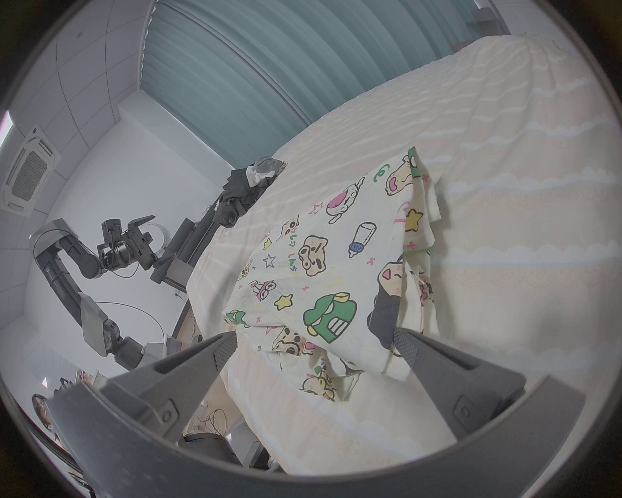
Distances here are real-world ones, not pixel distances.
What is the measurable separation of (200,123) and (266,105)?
4.078 ft

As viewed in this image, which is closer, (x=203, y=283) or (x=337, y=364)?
(x=337, y=364)

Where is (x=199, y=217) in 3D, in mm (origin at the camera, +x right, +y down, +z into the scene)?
(-1752, -511, 2336)

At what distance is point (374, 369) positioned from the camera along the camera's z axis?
0.299 ft

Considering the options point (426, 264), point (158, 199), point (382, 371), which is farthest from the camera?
point (158, 199)

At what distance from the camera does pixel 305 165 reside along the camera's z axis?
54.7cm

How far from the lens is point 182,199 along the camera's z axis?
7.023ft

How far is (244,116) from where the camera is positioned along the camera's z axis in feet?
5.095

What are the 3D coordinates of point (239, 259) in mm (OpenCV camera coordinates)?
(-204, 30, 461)

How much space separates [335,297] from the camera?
0.448 feet

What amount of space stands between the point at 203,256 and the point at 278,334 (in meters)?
0.989

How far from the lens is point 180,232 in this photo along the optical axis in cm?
204.4

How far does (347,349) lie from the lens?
10.3 cm

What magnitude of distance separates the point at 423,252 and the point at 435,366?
9.8 cm

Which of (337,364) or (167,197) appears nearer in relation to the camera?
(337,364)

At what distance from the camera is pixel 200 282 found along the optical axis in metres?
0.671

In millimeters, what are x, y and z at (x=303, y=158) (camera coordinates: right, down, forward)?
(-28, -365, 627)

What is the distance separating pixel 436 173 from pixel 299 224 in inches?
7.58

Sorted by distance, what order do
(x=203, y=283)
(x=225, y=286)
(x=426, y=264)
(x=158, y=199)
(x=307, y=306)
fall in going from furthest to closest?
(x=158, y=199), (x=203, y=283), (x=225, y=286), (x=307, y=306), (x=426, y=264)

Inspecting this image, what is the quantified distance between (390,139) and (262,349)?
1.357 feet

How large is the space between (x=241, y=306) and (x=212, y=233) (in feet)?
8.205

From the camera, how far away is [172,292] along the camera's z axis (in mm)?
2137

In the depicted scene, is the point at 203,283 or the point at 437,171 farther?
the point at 203,283
